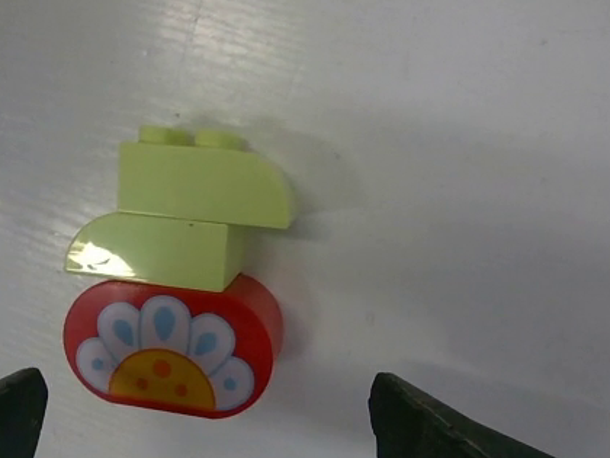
fingertip approach distance the yellow-green lego at (176, 252) ... 3.3 centimeters
lateral correction for the yellow-green lego at (176, 252) ... 0.8 centimeters left
